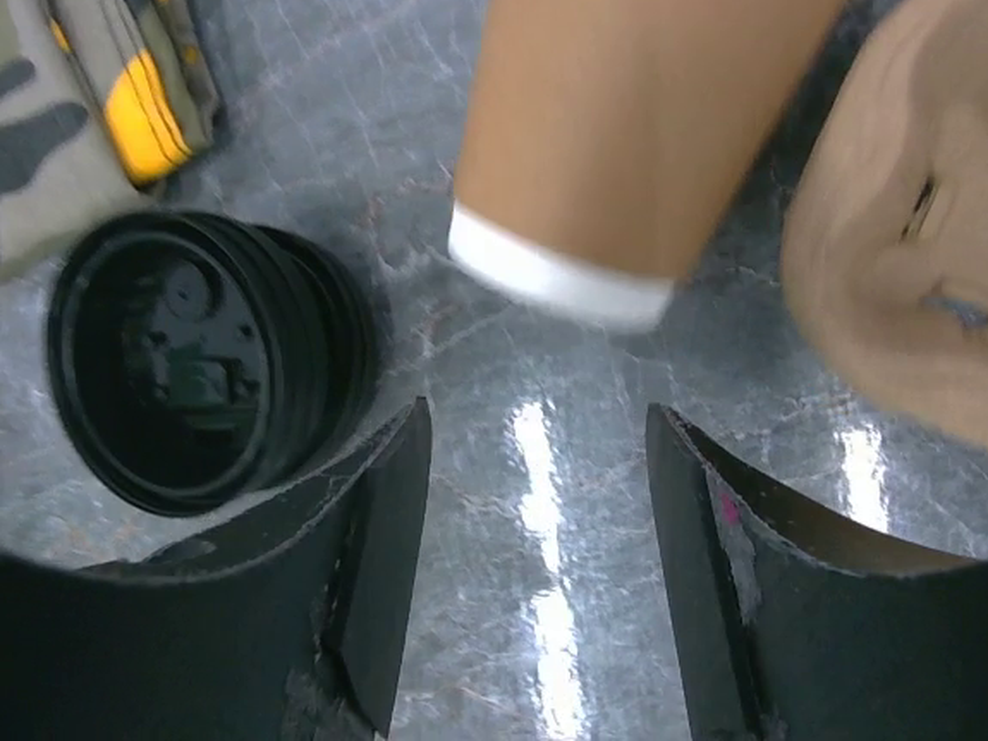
How far is the cup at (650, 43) beyond where the jaws currently end, along the gripper axis? Use m.
Answer: 0.046 meters
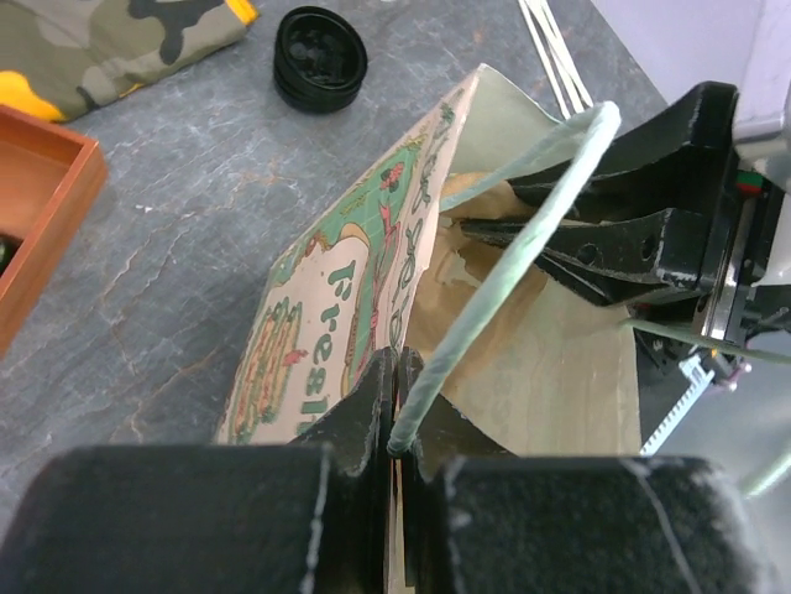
How far is the black lid at (319, 52) beyond where the jaws currently end, along the gripper axis? Use m.
Answer: 0.408 meters
